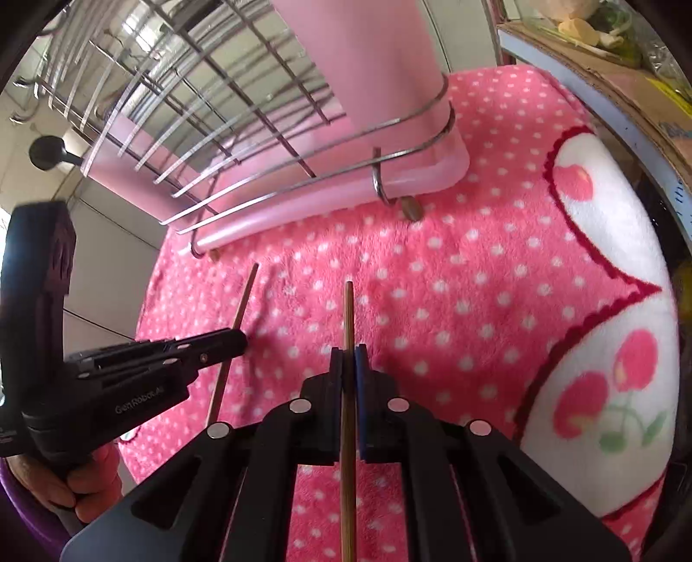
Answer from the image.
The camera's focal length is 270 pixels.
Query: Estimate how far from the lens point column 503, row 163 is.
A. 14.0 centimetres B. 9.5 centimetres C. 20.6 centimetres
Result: A
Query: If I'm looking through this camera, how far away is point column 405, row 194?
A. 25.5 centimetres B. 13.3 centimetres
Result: B
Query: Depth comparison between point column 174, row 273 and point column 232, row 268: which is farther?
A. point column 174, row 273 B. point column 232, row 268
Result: A
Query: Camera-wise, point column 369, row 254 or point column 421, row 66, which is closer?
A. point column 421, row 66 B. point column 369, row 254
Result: A
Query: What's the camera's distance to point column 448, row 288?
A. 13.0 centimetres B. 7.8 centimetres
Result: A
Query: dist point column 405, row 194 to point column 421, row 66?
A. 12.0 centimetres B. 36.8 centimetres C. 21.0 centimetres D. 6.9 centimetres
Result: D
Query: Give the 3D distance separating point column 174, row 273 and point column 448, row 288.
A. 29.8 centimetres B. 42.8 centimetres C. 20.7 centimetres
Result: A
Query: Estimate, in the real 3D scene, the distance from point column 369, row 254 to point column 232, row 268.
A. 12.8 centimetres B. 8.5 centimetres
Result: A
